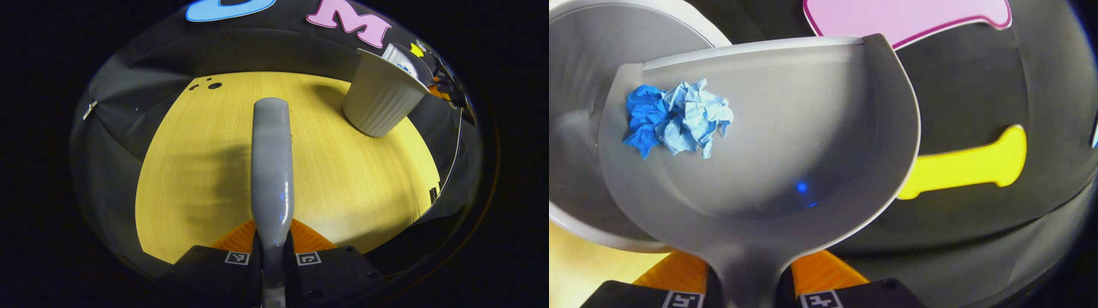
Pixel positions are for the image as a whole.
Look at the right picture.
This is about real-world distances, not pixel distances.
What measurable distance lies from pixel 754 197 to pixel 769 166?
0.081ft

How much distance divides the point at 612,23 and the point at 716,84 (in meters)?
0.130

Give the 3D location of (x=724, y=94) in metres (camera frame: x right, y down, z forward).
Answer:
(-0.067, -0.047, 0.148)

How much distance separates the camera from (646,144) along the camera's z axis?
12.3cm

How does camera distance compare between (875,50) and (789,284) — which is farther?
(875,50)

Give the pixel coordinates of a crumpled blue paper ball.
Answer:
[677, 117]

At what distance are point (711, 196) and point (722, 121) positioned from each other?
57 mm

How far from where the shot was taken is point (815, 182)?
0.486ft

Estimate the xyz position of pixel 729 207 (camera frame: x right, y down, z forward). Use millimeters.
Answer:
(-55, 39, 135)

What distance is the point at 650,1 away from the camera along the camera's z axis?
123mm

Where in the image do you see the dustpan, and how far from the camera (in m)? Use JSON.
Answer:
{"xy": [789, 153], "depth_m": 0.149}

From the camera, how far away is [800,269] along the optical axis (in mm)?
95

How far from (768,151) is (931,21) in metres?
0.294

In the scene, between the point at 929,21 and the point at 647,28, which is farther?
the point at 929,21

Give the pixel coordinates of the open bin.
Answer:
(565, 79)

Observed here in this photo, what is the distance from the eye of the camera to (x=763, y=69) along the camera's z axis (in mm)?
152

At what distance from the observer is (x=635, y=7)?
11.6 cm

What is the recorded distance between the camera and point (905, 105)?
0.131 meters

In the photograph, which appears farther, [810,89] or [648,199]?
[810,89]

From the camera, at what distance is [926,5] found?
239 millimetres
